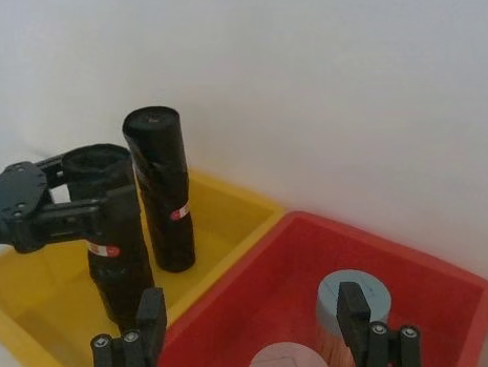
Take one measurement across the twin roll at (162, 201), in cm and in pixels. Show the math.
Real size ≈ 16.7 cm
Edges: (148, 108), (174, 273)
Apparent size = √((174 − 148)² + (273 − 108)²) = 167 px
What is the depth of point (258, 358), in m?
0.25
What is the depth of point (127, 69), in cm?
47.5
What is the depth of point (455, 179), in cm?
31.1
